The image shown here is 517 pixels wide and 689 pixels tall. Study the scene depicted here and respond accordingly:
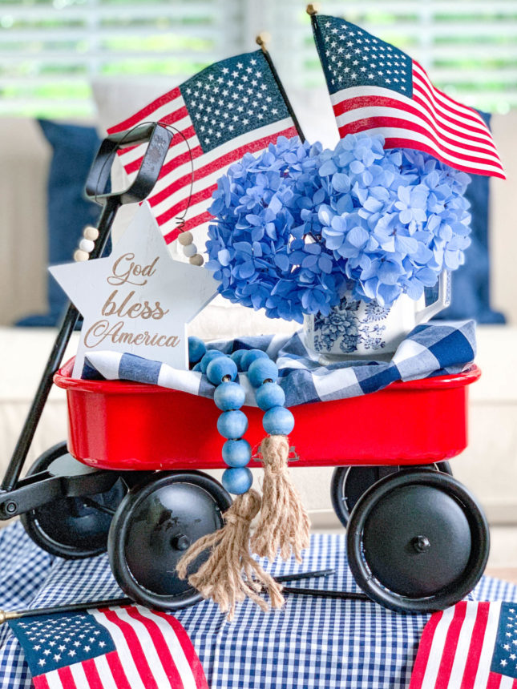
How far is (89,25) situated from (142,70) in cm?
19

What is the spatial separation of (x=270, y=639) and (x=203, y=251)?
43 cm

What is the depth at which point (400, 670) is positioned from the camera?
0.87 m

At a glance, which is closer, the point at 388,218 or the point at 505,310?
the point at 388,218

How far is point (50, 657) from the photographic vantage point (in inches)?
33.0

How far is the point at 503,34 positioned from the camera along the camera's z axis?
98.0 inches

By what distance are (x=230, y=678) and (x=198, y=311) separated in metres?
0.38

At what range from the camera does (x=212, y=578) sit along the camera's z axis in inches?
31.9

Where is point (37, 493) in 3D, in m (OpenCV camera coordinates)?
(-0.24, 0.16, 0.95)

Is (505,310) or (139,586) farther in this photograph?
(505,310)

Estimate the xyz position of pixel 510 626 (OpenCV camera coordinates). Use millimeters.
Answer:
(256, 287, 867)

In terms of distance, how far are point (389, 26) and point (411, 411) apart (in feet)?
6.22

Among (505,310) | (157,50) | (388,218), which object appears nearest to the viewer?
(388,218)

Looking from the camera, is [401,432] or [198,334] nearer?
[401,432]

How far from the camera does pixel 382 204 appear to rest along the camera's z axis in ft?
2.60

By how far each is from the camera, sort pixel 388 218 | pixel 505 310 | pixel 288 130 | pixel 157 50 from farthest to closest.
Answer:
pixel 157 50 → pixel 505 310 → pixel 288 130 → pixel 388 218

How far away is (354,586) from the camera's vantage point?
1.03m

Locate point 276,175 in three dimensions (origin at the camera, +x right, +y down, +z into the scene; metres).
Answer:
(0.02, -0.16, 0.84)

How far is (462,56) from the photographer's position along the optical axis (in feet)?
8.10

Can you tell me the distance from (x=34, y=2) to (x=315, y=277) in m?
2.07

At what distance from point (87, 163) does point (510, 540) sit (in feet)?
3.91

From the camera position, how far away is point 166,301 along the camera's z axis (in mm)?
873

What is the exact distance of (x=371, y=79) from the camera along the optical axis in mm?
871
